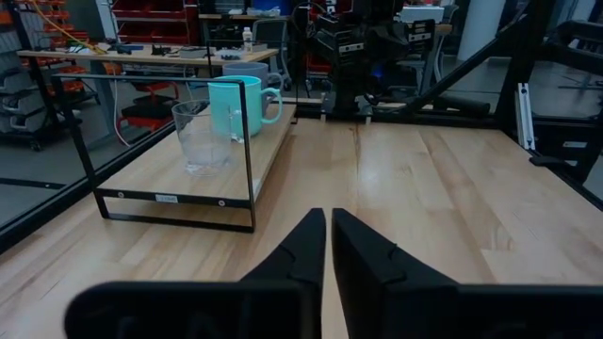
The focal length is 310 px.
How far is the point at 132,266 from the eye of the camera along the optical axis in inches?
12.81

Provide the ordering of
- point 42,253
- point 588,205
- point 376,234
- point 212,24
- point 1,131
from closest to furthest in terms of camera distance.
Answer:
point 376,234 < point 42,253 < point 588,205 < point 1,131 < point 212,24

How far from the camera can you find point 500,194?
45.7cm

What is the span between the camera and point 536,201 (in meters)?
0.439

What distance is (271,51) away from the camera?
2.459 meters

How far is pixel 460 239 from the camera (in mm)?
359

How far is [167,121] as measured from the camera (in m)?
2.550

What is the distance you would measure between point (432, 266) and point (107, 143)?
289.9 cm

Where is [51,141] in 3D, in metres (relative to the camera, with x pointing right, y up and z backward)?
(-2.215, 0.273, -2.646)

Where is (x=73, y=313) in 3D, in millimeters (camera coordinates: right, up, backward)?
(-26, -16, -34)

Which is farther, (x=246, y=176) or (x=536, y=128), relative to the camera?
(x=536, y=128)

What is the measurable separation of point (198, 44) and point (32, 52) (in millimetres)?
1747

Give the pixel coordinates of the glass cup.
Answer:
(200, 137)

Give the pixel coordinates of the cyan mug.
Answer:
(237, 105)

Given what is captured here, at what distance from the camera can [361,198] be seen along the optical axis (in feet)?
1.426

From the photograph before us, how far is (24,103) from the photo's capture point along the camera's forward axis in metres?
2.467

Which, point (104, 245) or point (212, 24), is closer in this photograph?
point (104, 245)

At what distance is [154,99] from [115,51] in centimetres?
57.5

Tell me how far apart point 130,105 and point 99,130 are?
48.3cm
